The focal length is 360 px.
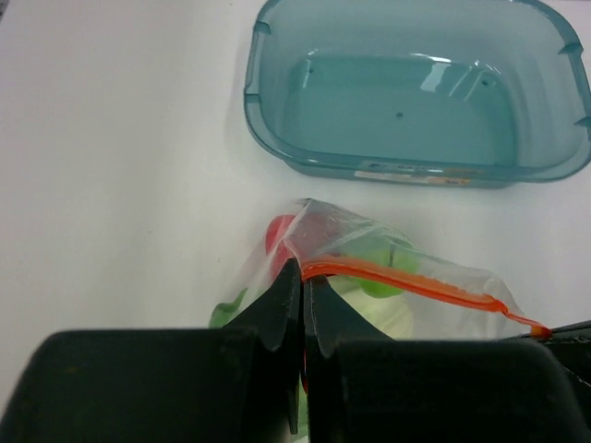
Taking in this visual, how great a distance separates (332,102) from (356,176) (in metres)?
0.121

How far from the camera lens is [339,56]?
48.9cm

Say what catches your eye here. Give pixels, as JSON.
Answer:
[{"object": "clear zip-top bag", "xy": [347, 224]}, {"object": "pale cabbage", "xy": [392, 318]}, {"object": "red pepper", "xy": [278, 235]}]

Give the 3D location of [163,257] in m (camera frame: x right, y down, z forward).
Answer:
(-0.148, 0.038, 0.391)

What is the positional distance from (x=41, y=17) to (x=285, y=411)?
66.6 centimetres

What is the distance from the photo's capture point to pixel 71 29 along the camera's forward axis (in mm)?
505

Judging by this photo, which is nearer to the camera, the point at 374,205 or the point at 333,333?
the point at 333,333

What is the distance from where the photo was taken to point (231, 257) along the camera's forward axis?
1.285ft

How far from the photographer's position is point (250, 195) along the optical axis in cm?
41.8

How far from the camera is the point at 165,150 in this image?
0.438m

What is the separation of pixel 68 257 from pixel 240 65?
31.9cm

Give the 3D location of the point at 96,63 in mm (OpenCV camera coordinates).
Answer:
(-277, -216, 484)

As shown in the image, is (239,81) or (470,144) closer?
(470,144)

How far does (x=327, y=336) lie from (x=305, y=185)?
35.5 cm

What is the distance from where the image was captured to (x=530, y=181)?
1.141 feet

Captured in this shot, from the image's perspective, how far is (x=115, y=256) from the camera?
39.0 centimetres

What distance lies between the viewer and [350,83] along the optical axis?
47.7 centimetres

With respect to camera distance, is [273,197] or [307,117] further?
[307,117]
